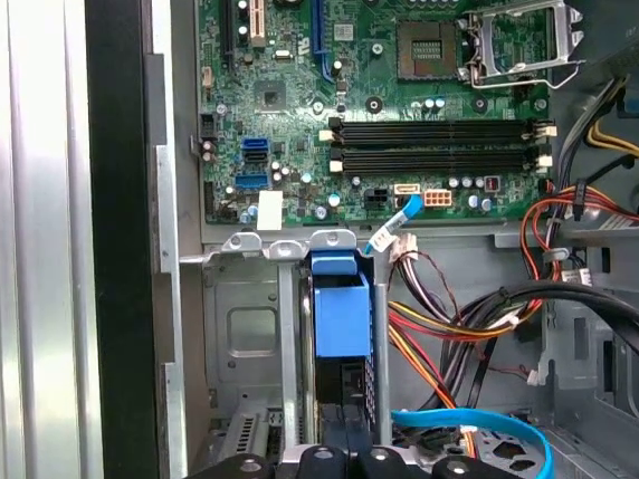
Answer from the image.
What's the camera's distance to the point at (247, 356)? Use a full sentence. Seen from the camera, the point at (247, 356) lies at a depth of 32.0 cm.
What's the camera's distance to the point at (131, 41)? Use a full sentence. Seen from the camera, the point at (131, 41) lies at a depth of 14.9 cm.
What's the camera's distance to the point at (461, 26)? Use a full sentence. Seen from the camera, the point at (461, 26) lies at a depth of 31.6 cm.
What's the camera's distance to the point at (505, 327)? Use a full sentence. Seen from the camera, the point at (505, 327) lies at a depth of 27.0 cm.
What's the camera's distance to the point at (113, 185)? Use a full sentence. Seen from the camera, the point at (113, 185) lies at a depth of 14.9 cm.
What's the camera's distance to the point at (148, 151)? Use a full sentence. Seen from the camera, the point at (148, 151) lies at a depth of 15.2 cm.
